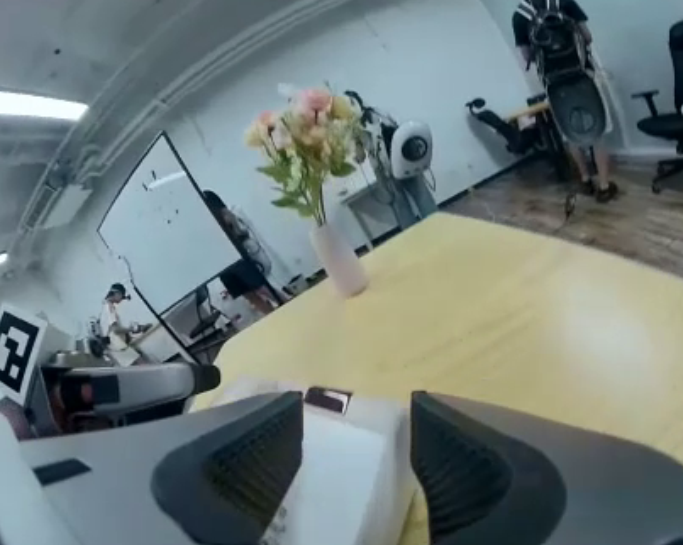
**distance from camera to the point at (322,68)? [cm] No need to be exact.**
271

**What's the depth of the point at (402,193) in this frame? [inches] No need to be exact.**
83

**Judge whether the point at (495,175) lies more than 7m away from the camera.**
Nope

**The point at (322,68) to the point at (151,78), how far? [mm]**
2277

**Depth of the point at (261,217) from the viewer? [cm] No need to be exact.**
338

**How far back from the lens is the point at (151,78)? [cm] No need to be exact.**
245

